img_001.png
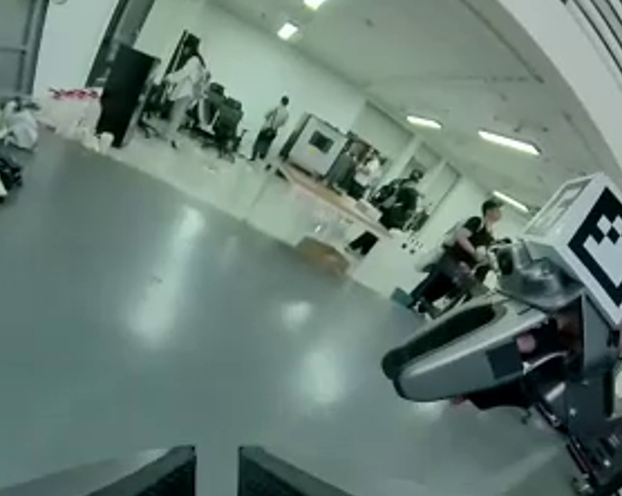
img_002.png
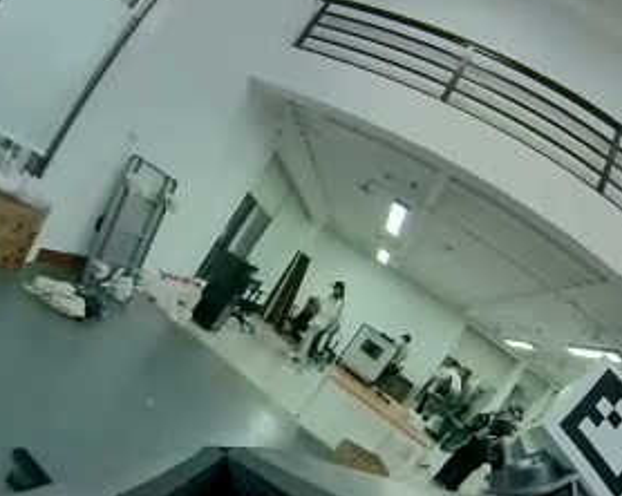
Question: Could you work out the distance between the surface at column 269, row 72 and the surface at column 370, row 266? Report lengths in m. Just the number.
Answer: 4.74

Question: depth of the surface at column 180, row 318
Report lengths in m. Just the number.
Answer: 3.16

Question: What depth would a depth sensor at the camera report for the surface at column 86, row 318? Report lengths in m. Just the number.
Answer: 1.81

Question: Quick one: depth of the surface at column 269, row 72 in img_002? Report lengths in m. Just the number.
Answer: 3.34

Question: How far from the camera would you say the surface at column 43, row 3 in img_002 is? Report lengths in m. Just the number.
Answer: 1.40

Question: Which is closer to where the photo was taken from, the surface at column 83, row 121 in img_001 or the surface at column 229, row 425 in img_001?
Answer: surface at column 229, row 425 in img_001

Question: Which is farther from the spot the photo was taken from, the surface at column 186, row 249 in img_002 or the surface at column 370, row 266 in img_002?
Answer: surface at column 370, row 266 in img_002

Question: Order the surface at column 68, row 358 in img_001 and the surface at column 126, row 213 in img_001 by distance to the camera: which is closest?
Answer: surface at column 68, row 358 in img_001

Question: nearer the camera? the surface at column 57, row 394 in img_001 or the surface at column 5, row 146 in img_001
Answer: surface at column 57, row 394 in img_001

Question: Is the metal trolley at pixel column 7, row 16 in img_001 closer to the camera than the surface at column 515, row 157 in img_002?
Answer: Yes.

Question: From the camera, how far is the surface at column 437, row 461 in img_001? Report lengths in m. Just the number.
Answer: 1.26

